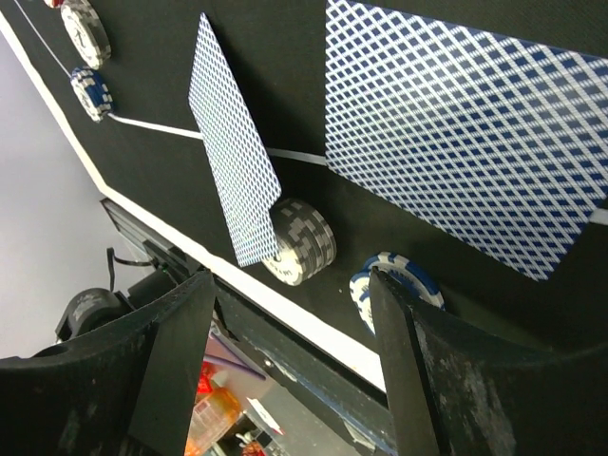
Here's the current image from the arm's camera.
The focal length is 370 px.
* **farther object (the spot at pixel (459, 286) | the spot at pixel (135, 163)):** the spot at pixel (135, 163)
* **viewer distance to the spot at pixel (48, 223):** 64 cm
* **the spot at pixel (560, 134) distance from viewpoint:** 8 cm
* **the spot at pixel (380, 99) → the spot at pixel (560, 134) length:** 5 cm
* **nearer the camera, the spot at pixel (380, 99) or the spot at pixel (291, 85):** the spot at pixel (380, 99)
